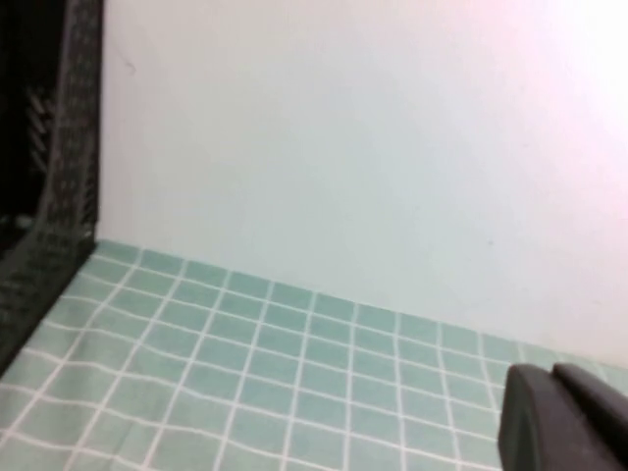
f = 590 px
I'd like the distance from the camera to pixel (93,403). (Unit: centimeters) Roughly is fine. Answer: 44 centimeters.
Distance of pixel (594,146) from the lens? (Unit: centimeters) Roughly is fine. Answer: I'd estimate 53 centimeters.
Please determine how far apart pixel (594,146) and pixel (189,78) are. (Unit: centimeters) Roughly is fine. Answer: About 37 centimeters.
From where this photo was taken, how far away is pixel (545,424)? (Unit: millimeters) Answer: Close to 88 millimeters.
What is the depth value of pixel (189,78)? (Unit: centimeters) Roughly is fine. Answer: Estimated at 53 centimeters.
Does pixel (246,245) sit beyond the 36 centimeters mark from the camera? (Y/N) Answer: Y
